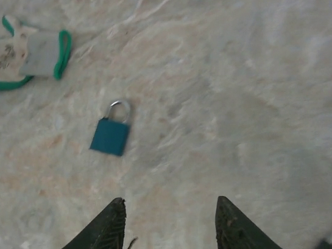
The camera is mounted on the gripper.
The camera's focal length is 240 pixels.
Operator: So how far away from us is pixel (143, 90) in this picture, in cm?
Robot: Maybe 27.2 centimetres.
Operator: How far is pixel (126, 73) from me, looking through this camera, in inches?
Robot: Pixel (126, 73) sits about 11.3 inches away.
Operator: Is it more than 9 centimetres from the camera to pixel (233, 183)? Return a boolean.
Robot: True
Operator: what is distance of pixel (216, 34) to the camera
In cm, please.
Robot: It's 26.7 centimetres away.
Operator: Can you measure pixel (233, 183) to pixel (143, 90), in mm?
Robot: Approximately 139 millimetres.
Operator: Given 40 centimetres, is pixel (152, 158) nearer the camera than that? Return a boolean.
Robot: True
